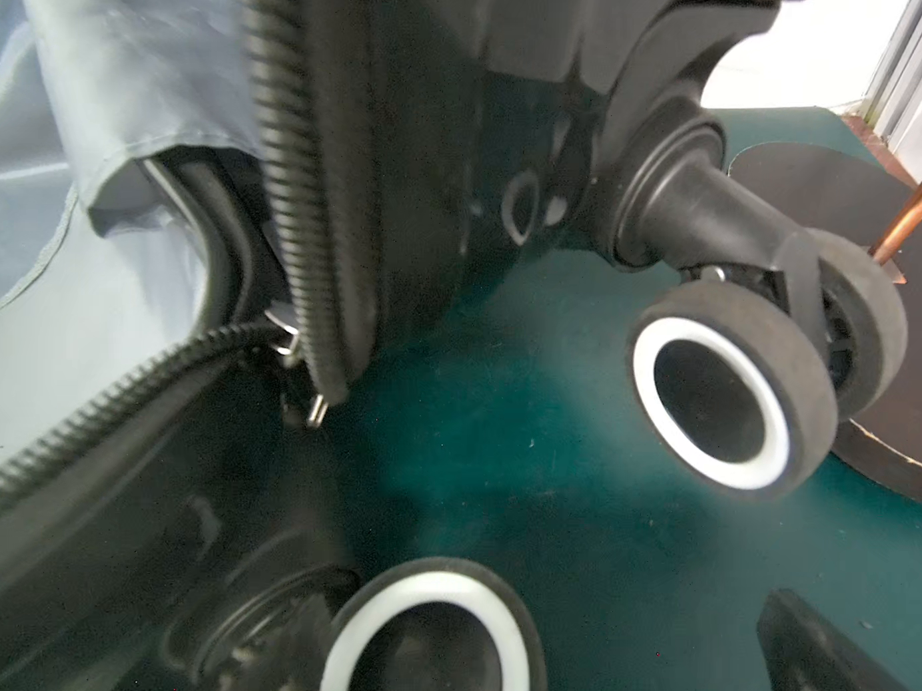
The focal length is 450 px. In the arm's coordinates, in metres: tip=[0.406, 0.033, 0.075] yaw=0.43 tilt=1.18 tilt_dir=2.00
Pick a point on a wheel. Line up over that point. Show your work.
Wheel: pixel (883, 345)
Where the gripper would land: (527, 683)
Gap right in the picture ≈ 0.082 m
Gap up in the picture ≈ 0.049 m
Picture right, in the arm's axes = (cos(yaw), sin(yaw)) = (cos(0.43), sin(0.43)) = (0.909, 0.417)
Picture up, in the arm's axes = (-sin(yaw), cos(yaw)) = (-0.417, 0.909)
Move = gap right * picture right + gap up * picture up = 0.082 * (0.909, 0.417) + 0.049 * (-0.417, 0.909) = (0.054, 0.079) m
Target = tip + move = (0.406, 0.033) + (0.054, 0.079) = (0.460, 0.112) m
Length of the move = sqrt(0.054^2 + 0.079^2) = 0.096 m
Lined up before the move (within 0.02 m)? 0.096 >= 0.02, so no
